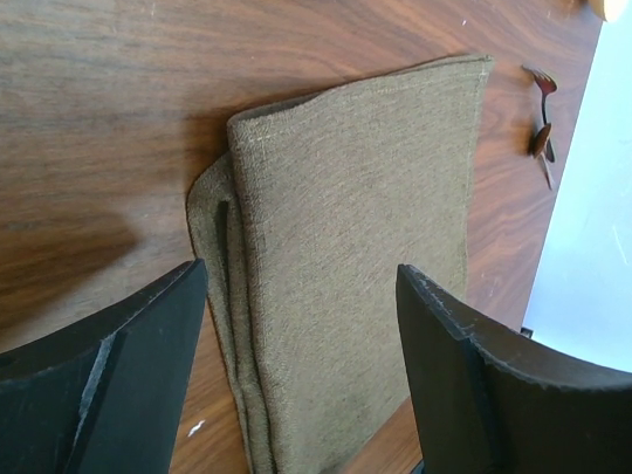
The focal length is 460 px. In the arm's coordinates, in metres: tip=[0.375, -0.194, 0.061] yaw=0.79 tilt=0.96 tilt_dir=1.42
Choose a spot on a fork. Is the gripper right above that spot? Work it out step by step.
Fork: pixel (544, 82)
Spot straight below the gripper: (213, 234)
Offset right in the image ≈ 0.383 m
Offset up in the image ≈ 0.033 m
Image right, in the arm's axes = (cos(yaw), sin(yaw)) = (cos(0.79), sin(0.79)) = (0.704, 0.710)
Image up, in the arm's axes = (-sin(yaw), cos(yaw)) = (-0.710, 0.704)
Move = offset right * image right + offset up * image up = 0.383 * (0.704, 0.710) + 0.033 * (-0.710, 0.704) = (0.246, 0.295) m
Target = tip + move = (0.375, -0.194) + (0.246, 0.295) = (0.621, 0.101) m
Distance to move = sqrt(0.246^2 + 0.295^2) = 0.384 m
Lined up (within 0.02 m)? 0.384 >= 0.02, so no
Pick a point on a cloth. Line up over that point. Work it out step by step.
Cloth: pixel (342, 184)
Spot straight below the gripper: (213, 234)
Offset right in the image ≈ 0.082 m
Offset up in the image ≈ 0.000 m
Image right, in the arm's axes = (cos(yaw), sin(yaw)) = (cos(0.79), sin(0.79)) = (0.704, 0.710)
Image up, in the arm's axes = (-sin(yaw), cos(yaw)) = (-0.710, 0.704)
Move = offset right * image right + offset up * image up = 0.082 * (0.704, 0.710) + 0.000 * (-0.710, 0.704) = (0.058, 0.058) m
Target = tip + move = (0.375, -0.194) + (0.058, 0.058) = (0.433, -0.136) m
Distance to move = sqrt(0.058^2 + 0.058^2) = 0.082 m
Lined up before the move (within 0.02 m)? 0.082 >= 0.02, so no
